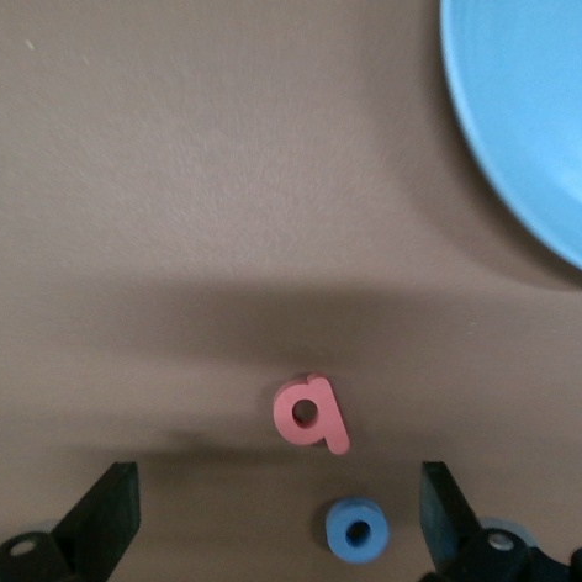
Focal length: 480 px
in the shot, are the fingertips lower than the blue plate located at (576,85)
Yes.
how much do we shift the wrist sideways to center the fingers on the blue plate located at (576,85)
Right by 11.4 centimetres.
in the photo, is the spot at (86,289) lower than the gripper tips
No.
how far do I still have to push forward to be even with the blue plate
3.3 centimetres.
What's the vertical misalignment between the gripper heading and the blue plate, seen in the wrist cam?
Up by 14.0 centimetres.
